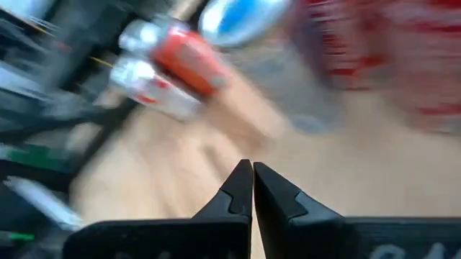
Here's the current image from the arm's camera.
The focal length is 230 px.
Query: Using the red can located at (162, 39) as the baseline, is the silver can located at (263, 32) closer to the camera or farther from it?
A) farther
B) closer
Result: B)
Query: Is the red can located at (162, 39) narrow enough for fingers limited to a 3 centimetres opening?
A) No
B) Yes
Result: A)
Query: Is the silver can located at (263, 32) positioned on the right or on the left of the red can located at (162, 39), as seen in the image?
A) right
B) left
Result: A)
